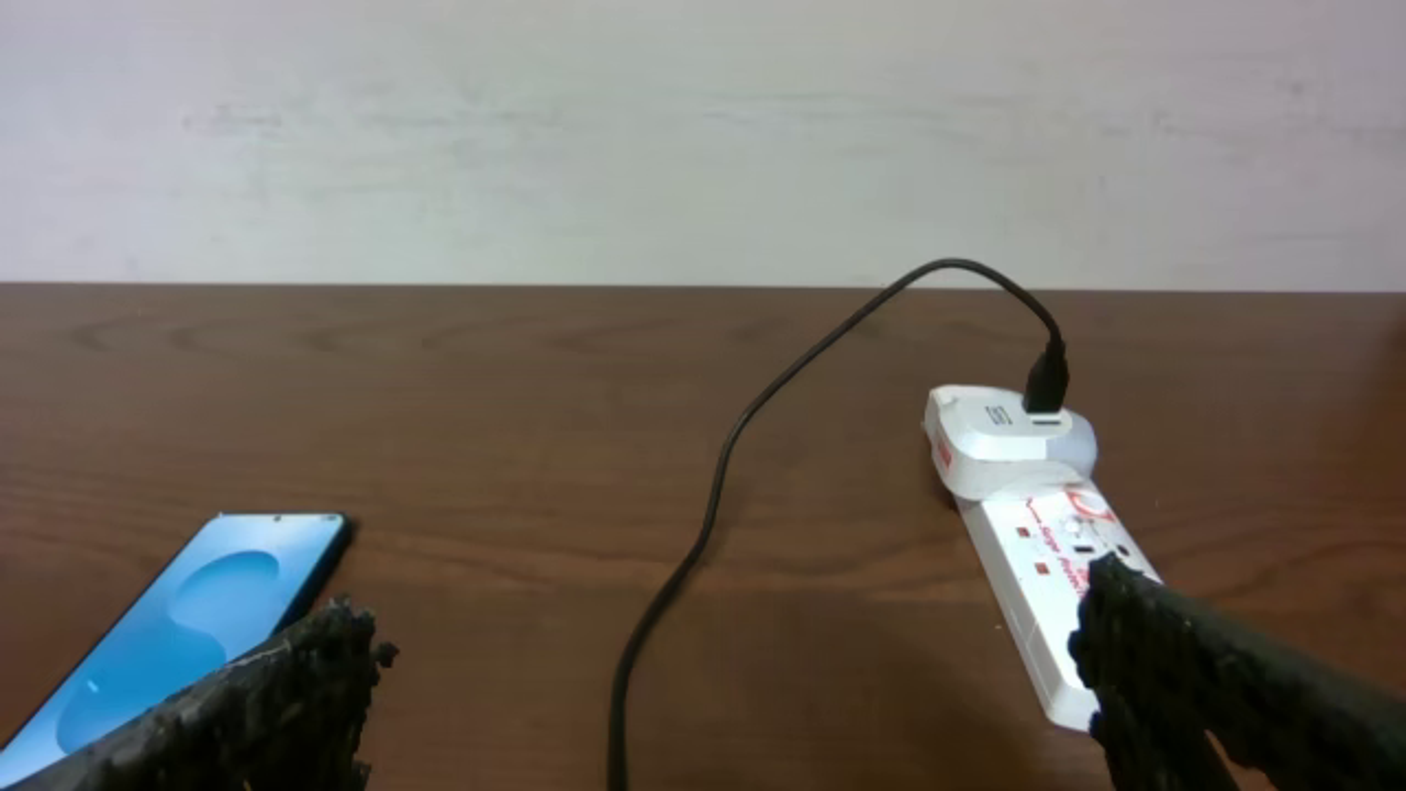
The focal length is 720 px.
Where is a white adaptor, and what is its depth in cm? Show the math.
Pixel: (1013, 458)
Edge pixels: (984, 570), (1113, 513)
Apparent size = √((1113 - 984)² + (570 - 513)²) = 141 px
Actual size ≈ 6.7 cm
Depth = focal length · actual size / apparent size = 720 · 6.7 / 141 = 34.2 cm
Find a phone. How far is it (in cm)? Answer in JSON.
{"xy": [236, 585], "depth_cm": 32.0}
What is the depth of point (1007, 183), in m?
0.566
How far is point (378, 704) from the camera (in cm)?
27.7
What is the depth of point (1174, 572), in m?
0.329
